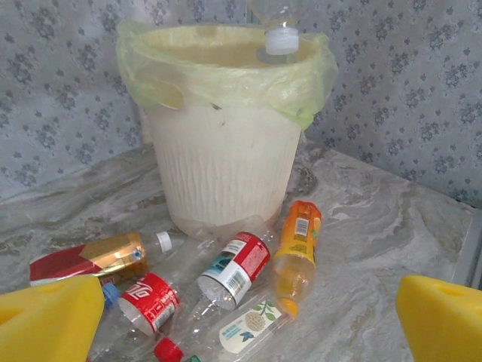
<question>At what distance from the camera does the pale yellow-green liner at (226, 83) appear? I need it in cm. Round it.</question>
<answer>It's 32 centimeters away.</answer>
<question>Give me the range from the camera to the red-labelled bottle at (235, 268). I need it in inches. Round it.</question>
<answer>Close to 15 inches.</answer>
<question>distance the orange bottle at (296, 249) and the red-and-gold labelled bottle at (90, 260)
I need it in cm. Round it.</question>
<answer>Approximately 28 centimeters.</answer>
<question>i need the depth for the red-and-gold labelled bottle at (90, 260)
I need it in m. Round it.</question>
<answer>About 0.39 meters from the camera.</answer>
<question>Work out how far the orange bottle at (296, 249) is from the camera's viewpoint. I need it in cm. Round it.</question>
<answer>Maybe 42 centimeters.</answer>
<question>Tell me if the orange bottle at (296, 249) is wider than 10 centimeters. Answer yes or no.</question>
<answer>no</answer>
